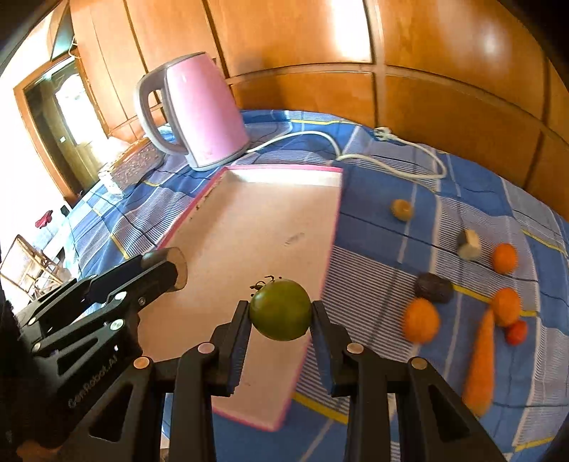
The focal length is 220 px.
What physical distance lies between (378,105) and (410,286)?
37.5cm

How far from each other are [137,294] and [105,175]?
0.54 meters

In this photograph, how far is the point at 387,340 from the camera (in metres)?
0.16

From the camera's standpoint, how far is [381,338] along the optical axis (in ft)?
0.52

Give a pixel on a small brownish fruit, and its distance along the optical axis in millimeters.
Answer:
(402, 210), 229 millimeters

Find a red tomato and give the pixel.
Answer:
(516,332)

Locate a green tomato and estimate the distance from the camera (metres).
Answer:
(280, 309), 0.107 metres

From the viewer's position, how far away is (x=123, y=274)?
130mm

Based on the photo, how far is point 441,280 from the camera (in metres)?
0.15

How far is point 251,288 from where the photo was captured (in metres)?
0.21

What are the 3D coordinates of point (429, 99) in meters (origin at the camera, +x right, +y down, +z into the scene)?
(0.285, -0.283, 0.269)

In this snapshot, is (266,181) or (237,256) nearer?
(237,256)

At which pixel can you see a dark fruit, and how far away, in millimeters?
(433, 287), 146 millimeters

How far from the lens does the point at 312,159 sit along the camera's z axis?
320 mm

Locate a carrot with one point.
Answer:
(479, 362)

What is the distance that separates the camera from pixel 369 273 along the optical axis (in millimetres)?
203

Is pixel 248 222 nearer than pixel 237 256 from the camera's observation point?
No

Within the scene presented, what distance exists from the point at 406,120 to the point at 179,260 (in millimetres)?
463

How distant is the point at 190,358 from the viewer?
70 mm

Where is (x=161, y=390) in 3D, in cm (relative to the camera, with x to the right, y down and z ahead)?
(-4.5, 5.4, 6.2)

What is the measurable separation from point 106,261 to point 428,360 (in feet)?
1.48

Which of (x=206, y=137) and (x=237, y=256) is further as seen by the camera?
(x=206, y=137)

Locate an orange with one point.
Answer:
[504,257]
